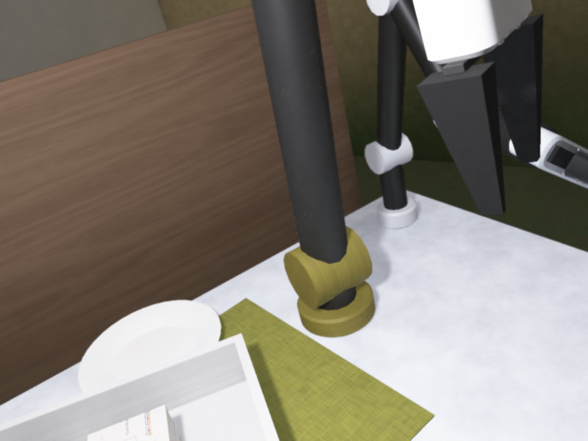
Input: In three-dimensional space, how far apart are the point at (x=223, y=243) and the point at (x=220, y=334)?
a. 0.331 meters
b. 0.713 meters
Output: a.
Input: In three-dimensional space, how far apart are the plate at (x=148, y=341) and the point at (x=580, y=245)?
a. 1.270 meters
b. 0.773 meters
c. 2.088 meters
d. 0.470 meters
Output: c.
Input: In three-dimensional space, how far apart are the point at (x=217, y=377) and the point at (x=251, y=175)?
a. 0.247 meters
b. 0.169 meters
c. 0.522 meters
d. 0.359 meters
Output: c.
Input: In three-dimensional space, how far apart are the point at (x=147, y=299) and the point at (x=62, y=320)?
a. 0.164 meters
b. 0.346 meters
Output: a.
Input: From the camera, how far is the point at (x=223, y=243)?
a. 2.628 meters
b. 0.770 meters
c. 1.745 meters
d. 1.159 meters
Output: d.
Input: How far does the camera sit from the plate at (x=148, y=341)?
a. 1.811 meters
b. 3.742 meters
c. 7.735 meters
d. 0.876 meters
Output: d.
